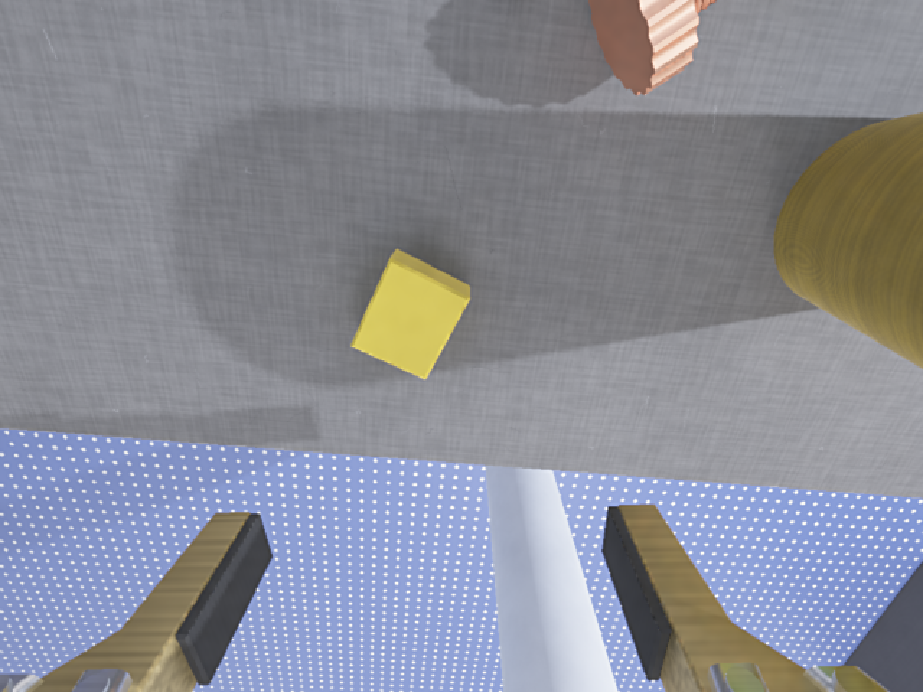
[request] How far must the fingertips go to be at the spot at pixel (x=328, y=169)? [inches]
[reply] The distance separating the spot at pixel (x=328, y=169) from the fingertips is 4.0 in.
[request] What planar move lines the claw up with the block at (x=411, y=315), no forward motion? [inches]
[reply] Along its own axes, the gripper should go toward the block at (x=411, y=315) by 0.3 in left and 1.5 in up.
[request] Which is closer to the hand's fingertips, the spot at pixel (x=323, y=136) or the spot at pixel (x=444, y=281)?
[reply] Of the two candidates, the spot at pixel (x=323, y=136) and the spot at pixel (x=444, y=281), the one nearest the TCP is the spot at pixel (x=444, y=281).
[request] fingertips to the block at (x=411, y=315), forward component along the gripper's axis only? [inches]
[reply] The approach depth from the fingertips to the block at (x=411, y=315) is about 1.7 in.
